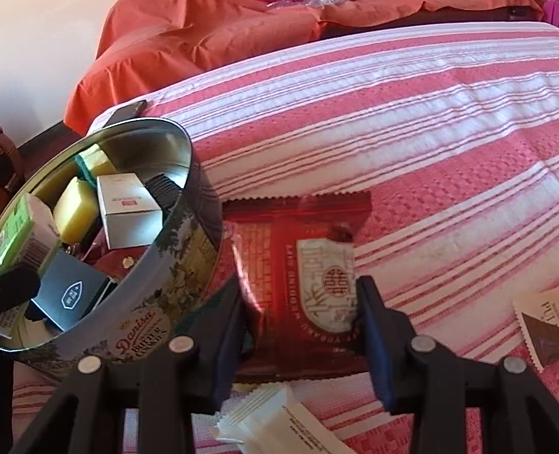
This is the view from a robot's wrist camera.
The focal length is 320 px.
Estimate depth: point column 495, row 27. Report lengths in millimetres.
520 mm
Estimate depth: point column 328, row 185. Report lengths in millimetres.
268 mm
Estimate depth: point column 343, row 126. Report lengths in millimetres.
324 mm
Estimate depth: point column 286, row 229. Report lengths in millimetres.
109 mm
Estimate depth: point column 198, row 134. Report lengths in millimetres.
377 mm
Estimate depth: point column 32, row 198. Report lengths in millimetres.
140 mm
